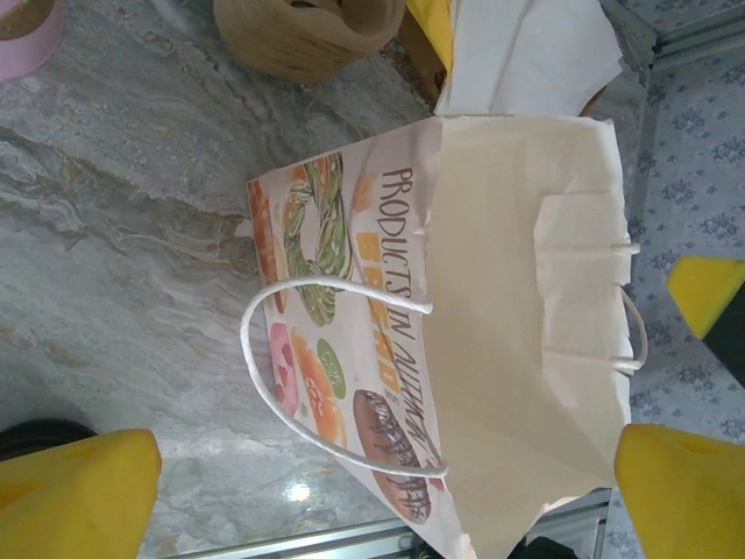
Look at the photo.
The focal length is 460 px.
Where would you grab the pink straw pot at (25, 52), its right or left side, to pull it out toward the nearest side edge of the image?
left
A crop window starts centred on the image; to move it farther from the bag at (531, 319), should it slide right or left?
left
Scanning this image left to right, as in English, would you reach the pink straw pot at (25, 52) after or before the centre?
before
